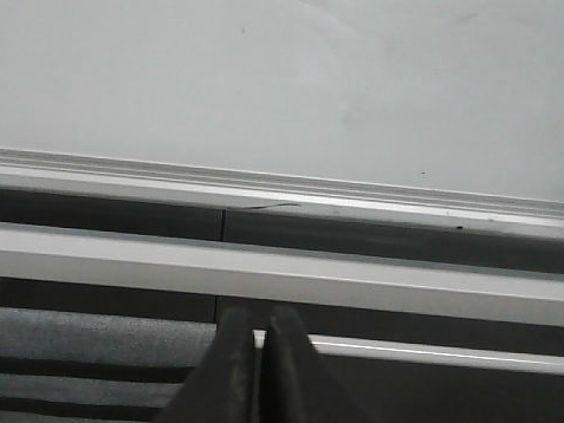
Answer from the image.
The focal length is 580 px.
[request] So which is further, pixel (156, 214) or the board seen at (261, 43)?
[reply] pixel (156, 214)
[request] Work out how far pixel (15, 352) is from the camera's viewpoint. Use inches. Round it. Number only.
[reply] 13
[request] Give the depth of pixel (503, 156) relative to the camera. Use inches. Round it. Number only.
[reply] 10
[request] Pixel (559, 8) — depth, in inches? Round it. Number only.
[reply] 8
